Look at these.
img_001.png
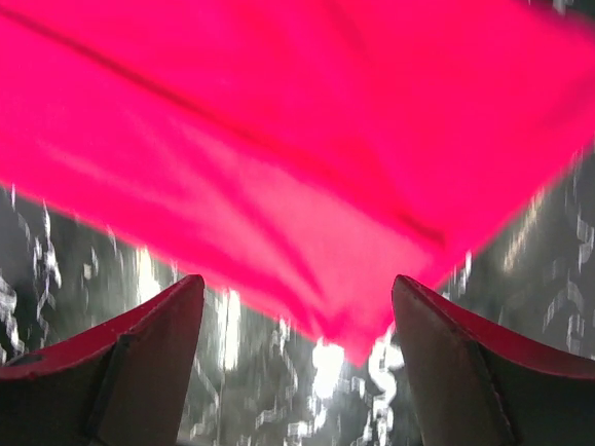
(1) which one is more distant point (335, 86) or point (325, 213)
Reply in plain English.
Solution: Between point (335, 86) and point (325, 213), the greater distance from the camera belongs to point (325, 213).
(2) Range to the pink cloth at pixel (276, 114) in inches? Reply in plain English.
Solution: Relative to the camera, the pink cloth at pixel (276, 114) sits at a depth of 7.9 inches.
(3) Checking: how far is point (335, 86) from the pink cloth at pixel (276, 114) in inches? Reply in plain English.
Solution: The vector from point (335, 86) to the pink cloth at pixel (276, 114) has a length of 1.3 inches.
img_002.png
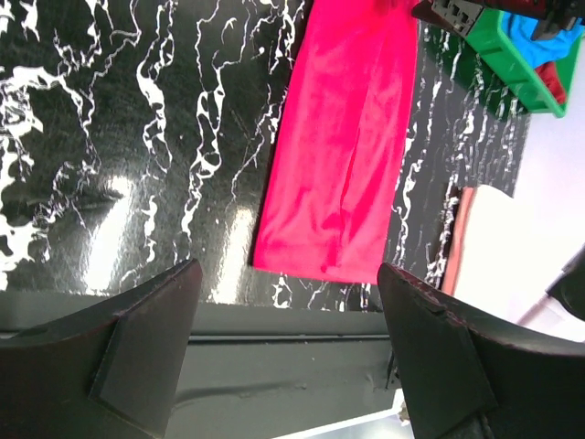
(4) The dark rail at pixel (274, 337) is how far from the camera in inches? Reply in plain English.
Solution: The camera sees the dark rail at pixel (274, 337) at a depth of 16.5 inches.
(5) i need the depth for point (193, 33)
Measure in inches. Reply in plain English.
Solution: Point (193, 33) is at a depth of 12.1 inches.
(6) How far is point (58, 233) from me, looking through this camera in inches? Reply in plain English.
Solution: Looking through the camera, point (58, 233) is about 10.5 inches away.
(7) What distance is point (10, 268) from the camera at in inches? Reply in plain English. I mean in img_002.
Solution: The depth at point (10, 268) is 9.9 inches.
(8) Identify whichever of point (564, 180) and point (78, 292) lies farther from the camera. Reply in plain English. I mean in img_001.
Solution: Comparing point (564, 180) with point (78, 292), the object at greater depth is point (78, 292).
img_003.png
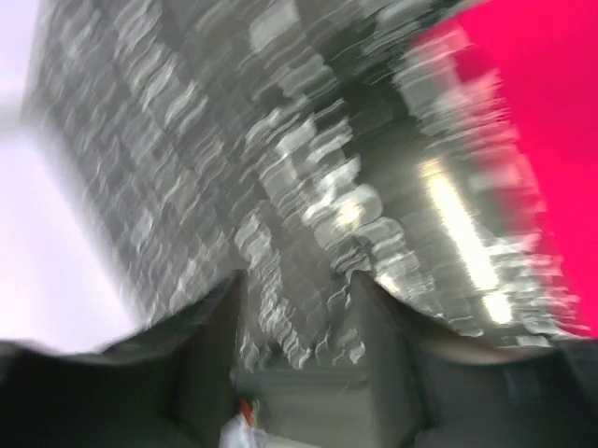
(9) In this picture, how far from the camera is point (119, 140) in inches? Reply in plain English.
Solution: From where the picture was taken, point (119, 140) is about 24.9 inches away.
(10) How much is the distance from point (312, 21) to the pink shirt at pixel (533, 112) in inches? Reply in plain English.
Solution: The straight-line distance between point (312, 21) and the pink shirt at pixel (533, 112) is 7.8 inches.
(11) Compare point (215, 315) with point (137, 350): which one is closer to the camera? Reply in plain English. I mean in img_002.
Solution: Between point (215, 315) and point (137, 350), the one more in the foreground is point (137, 350).
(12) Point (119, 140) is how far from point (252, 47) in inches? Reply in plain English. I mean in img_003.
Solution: The direct distance between point (252, 47) and point (119, 140) works out to 14.7 inches.
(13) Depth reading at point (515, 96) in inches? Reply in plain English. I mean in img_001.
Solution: Point (515, 96) appears at a camera distance of 6.7 inches.
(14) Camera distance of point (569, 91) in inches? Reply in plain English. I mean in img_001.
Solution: Measured from the camera, point (569, 91) is 6.5 inches away.
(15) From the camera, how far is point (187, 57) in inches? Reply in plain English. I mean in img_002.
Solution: Relative to the camera, point (187, 57) sits at a depth of 12.1 inches.
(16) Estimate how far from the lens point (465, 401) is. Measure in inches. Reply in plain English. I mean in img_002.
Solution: Point (465, 401) sits 3.0 inches from the camera.
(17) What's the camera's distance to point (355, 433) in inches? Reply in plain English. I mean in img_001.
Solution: The picture puts point (355, 433) at a depth of 12.9 inches.
